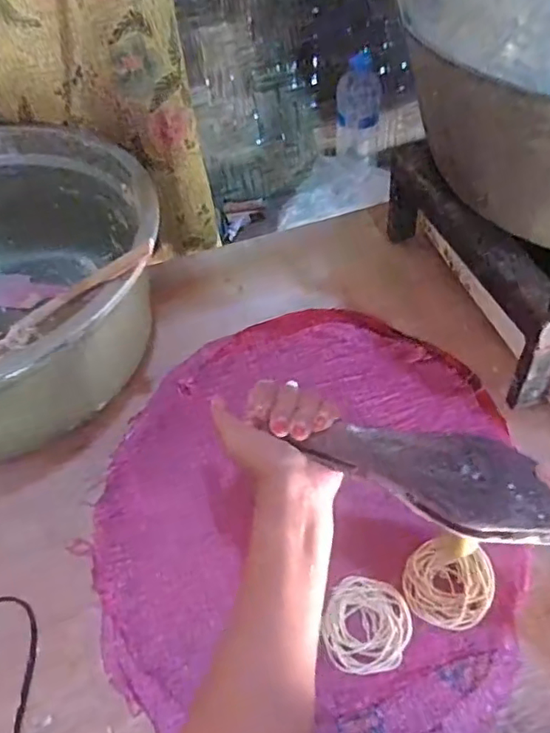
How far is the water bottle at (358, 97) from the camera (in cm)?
89.3
